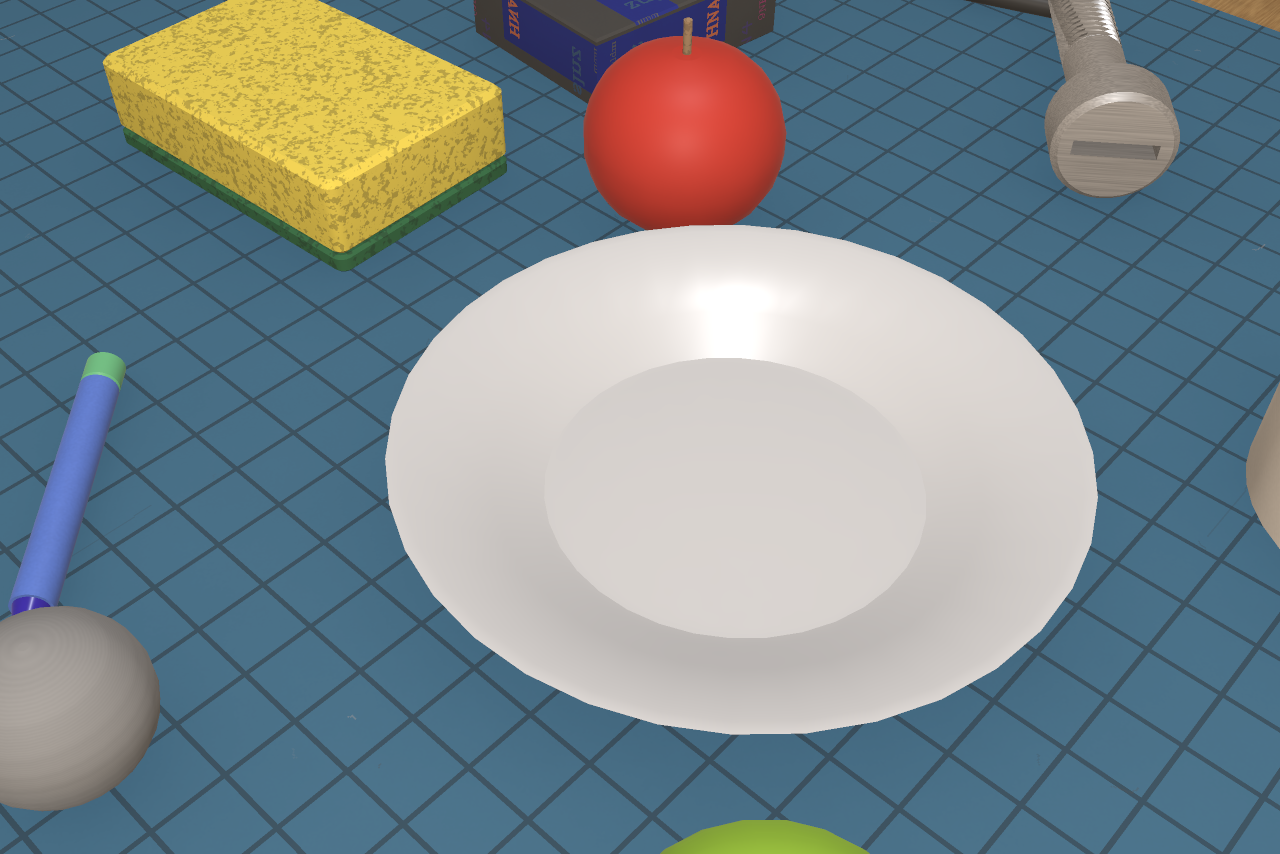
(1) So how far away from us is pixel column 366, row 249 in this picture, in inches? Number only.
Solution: 15.9
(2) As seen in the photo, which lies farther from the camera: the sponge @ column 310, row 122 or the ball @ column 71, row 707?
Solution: sponge
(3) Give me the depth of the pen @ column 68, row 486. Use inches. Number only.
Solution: 13.0
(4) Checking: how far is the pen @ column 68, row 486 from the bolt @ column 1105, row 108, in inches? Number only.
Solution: 12.1
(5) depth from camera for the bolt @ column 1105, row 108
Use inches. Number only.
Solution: 16.1
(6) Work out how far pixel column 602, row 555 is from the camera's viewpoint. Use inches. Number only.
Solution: 12.7
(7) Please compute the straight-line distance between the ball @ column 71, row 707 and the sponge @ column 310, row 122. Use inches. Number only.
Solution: 8.1
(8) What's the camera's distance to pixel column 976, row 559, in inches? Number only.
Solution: 12.3
